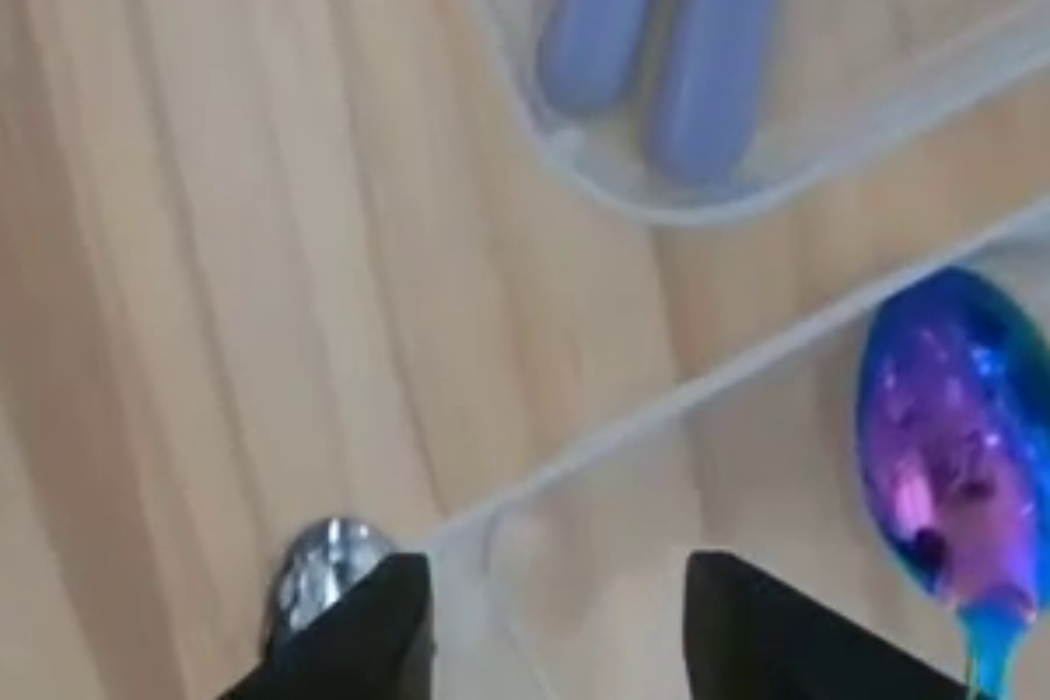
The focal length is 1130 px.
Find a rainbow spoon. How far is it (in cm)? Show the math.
Pixel: (974, 463)
Edges: (893, 298), (1047, 608)
Apparent span = √((1047 − 893)² + (608 − 298)²) = 346 px
Actual span ≈ 6.4 cm
Depth = focal length × actual span ÷ apparent span = 1130 × 6.4 ÷ 346 = 20.9 cm
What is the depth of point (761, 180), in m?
0.224
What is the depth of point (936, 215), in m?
0.221
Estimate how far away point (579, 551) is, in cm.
23.4
